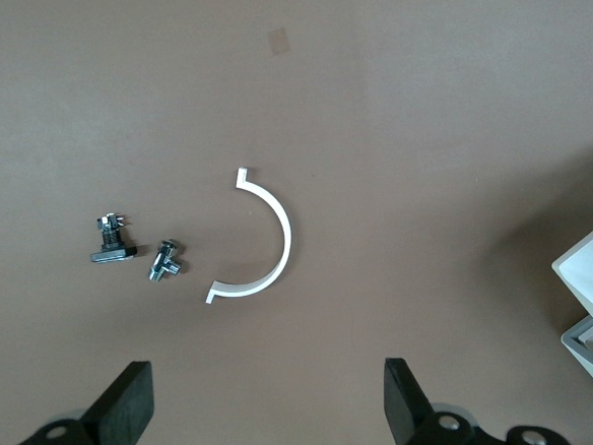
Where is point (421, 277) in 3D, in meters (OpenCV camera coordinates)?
(0.176, 0.077, 0.552)

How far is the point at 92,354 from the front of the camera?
0.591m

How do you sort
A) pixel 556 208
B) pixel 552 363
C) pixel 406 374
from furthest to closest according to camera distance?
pixel 552 363 > pixel 556 208 > pixel 406 374

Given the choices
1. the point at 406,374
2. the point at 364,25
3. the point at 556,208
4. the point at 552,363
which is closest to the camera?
the point at 406,374

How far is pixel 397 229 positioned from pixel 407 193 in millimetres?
50

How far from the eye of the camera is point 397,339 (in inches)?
22.51

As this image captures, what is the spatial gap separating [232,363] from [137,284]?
0.591ft

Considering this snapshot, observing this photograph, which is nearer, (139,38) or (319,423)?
(139,38)

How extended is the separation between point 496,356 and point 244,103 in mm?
506

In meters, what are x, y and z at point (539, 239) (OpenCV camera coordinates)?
(0.333, 0.023, 0.535)

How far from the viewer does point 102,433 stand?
0.374 ft

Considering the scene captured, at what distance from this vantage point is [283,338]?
57.7 centimetres

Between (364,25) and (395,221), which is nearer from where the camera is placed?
(364,25)

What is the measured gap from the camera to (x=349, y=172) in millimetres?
524

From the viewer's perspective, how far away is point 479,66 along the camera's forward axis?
0.492 metres

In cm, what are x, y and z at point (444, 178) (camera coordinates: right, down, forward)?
(19.7, -5.9, 52.2)

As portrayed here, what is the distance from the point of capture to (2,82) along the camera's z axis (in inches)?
20.14

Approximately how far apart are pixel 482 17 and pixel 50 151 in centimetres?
58.8

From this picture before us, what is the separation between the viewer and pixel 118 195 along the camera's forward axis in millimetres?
539

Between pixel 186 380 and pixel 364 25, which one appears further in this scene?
pixel 186 380

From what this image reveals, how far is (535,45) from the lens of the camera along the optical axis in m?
0.485

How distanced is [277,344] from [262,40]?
41.9cm

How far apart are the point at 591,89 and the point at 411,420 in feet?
1.828
